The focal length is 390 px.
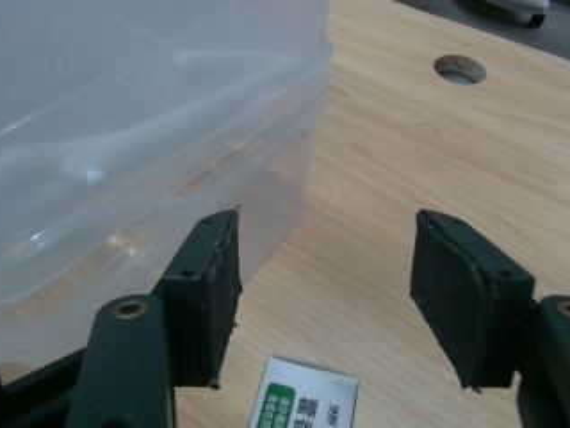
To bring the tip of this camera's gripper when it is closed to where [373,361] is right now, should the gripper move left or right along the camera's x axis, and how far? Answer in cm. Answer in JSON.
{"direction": "right", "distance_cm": 3.6}

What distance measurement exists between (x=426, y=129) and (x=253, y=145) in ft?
0.694

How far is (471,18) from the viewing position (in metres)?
1.586

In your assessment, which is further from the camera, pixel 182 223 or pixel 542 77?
pixel 542 77

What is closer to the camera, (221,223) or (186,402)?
(221,223)

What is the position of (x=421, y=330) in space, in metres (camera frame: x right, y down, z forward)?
(0.076, 0.065, 0.215)

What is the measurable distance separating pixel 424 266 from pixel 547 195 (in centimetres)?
24.0

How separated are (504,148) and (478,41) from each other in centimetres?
16.3

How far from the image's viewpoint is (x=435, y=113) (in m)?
0.329

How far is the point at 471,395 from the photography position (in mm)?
195

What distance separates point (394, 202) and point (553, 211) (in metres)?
0.112

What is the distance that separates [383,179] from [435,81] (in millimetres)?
141

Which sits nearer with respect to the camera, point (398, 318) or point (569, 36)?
point (398, 318)

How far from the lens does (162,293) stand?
2.85 inches

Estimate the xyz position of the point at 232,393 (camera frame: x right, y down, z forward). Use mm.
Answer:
(-26, 90, 195)

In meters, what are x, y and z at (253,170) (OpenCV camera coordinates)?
(-0.013, -0.018, 0.160)

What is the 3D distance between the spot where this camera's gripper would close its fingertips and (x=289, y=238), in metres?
0.140

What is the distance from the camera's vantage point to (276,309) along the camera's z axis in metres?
0.222

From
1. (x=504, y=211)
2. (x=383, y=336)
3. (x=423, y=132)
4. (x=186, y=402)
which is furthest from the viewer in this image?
(x=423, y=132)

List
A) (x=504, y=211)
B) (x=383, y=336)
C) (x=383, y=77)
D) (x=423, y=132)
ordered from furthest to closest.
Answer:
(x=383, y=77) → (x=423, y=132) → (x=504, y=211) → (x=383, y=336)

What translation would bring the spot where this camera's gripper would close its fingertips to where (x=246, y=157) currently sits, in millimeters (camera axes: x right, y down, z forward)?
(-26, -29, 42)

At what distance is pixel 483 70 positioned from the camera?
1.210 feet

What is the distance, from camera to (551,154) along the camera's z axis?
11.82 inches

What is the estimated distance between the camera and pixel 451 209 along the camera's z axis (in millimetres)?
267

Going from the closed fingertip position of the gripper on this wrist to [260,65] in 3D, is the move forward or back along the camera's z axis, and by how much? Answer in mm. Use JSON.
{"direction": "forward", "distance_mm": 44}

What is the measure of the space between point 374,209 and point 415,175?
48 mm

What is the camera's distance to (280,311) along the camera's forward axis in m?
0.222
